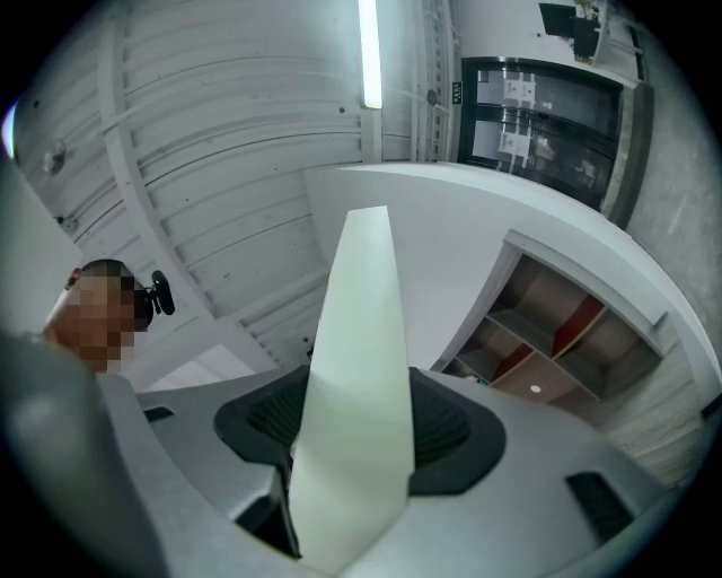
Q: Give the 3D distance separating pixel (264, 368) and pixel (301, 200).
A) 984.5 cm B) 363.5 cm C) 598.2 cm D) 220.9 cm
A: D
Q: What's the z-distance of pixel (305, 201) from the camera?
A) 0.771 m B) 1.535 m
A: B
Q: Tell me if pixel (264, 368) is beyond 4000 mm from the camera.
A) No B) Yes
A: A
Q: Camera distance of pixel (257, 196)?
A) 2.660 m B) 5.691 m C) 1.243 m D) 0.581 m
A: C
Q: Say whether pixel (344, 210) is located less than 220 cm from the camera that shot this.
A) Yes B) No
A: A
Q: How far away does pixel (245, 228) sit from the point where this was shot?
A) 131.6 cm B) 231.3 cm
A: A
